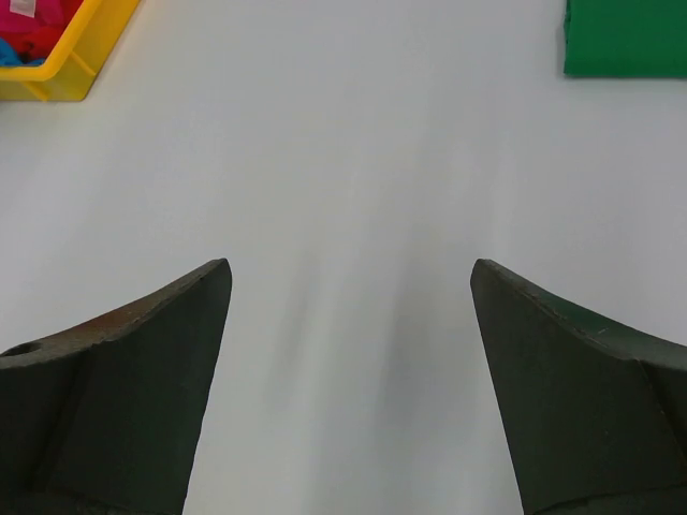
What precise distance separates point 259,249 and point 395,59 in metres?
0.204

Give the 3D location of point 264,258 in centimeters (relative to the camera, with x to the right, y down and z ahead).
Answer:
(-5.9, 0.6, 30.4)

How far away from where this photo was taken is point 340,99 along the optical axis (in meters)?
0.355

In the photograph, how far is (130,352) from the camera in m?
0.082

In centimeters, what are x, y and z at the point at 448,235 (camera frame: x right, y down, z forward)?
(6.9, -0.9, 27.8)

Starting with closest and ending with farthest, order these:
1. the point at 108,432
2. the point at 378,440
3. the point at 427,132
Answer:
the point at 108,432
the point at 378,440
the point at 427,132

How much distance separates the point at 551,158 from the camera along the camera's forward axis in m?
0.286

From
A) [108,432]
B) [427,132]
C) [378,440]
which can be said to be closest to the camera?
[108,432]

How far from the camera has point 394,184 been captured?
1.003 feet

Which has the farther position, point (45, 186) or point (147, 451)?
point (45, 186)

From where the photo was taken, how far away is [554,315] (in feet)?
0.295

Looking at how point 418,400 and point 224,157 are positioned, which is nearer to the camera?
point 418,400

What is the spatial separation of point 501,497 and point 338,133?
0.271 meters

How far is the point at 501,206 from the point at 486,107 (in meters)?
0.089

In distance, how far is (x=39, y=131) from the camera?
425 mm

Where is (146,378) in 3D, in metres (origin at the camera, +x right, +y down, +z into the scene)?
(-0.042, 0.027, 0.087)

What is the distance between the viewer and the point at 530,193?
0.278m

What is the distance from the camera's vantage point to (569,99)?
30.4 cm

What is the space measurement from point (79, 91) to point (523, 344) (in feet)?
1.572

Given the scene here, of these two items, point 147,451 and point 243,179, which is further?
point 243,179

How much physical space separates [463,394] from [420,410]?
26 millimetres

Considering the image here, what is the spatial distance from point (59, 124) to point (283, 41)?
24.4 cm

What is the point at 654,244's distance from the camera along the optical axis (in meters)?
0.245
